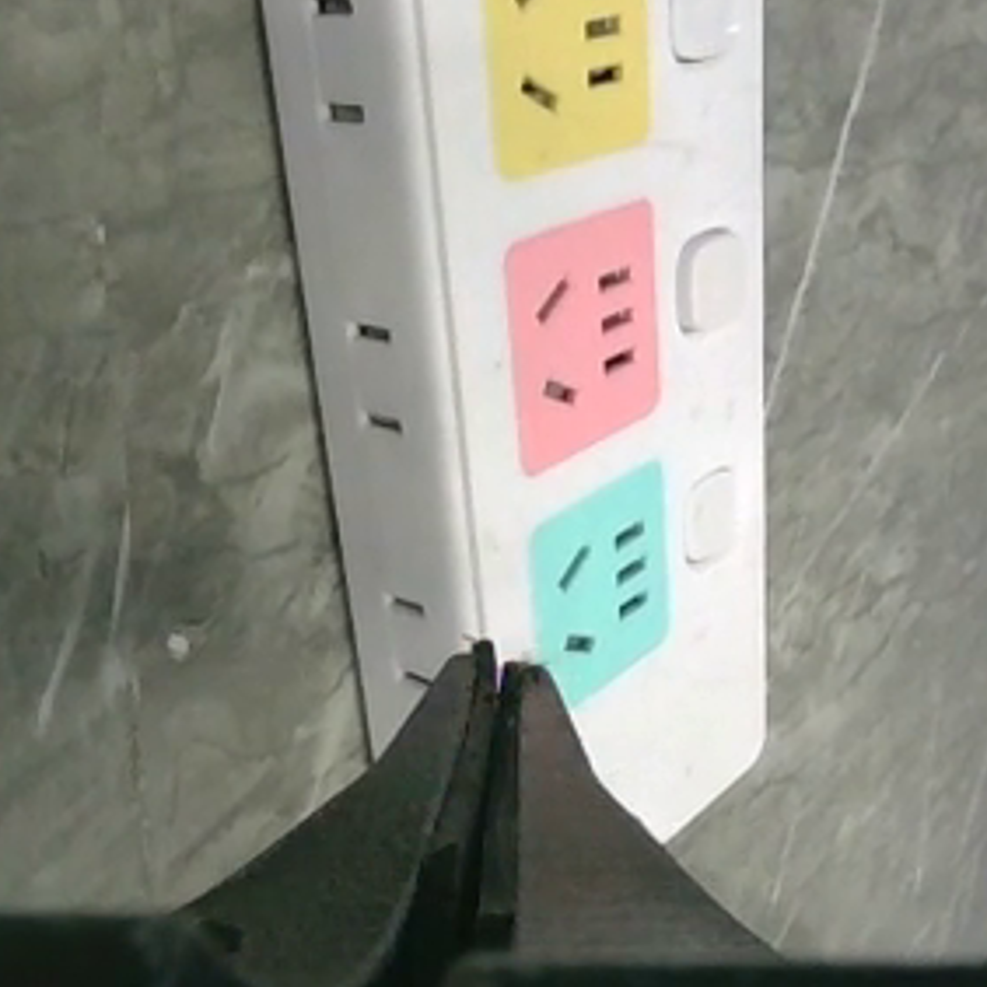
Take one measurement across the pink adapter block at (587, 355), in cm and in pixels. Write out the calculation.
Physical size ~ 3.3 cm
Edges: (577, 223), (595, 443)
Size in pixels = sqrt((595 - 577)**2 + (443 - 223)**2) = 221 px
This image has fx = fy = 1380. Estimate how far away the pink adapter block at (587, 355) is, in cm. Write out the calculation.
Distance from the camera = focal length * physical size / size in pixels = 1380 * 3.3 / 221 = 20.6 cm
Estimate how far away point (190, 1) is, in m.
0.17
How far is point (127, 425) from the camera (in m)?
0.18
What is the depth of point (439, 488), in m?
0.19
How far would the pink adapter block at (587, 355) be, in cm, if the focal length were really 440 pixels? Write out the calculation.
Distance from the camera = focal length * physical size / size in pixels = 440 * 3.3 / 221 = 6.6 cm
